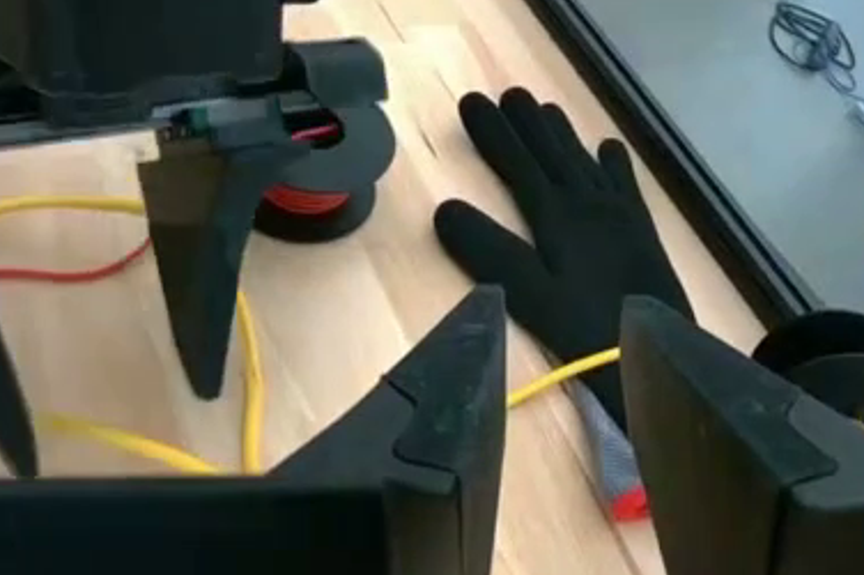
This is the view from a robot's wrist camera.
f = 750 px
For the fingers to line up with the black glove, the hand should shift 3.2 cm right.
For the fingertips to be even with the black glove, the arm must advance 20.9 cm.
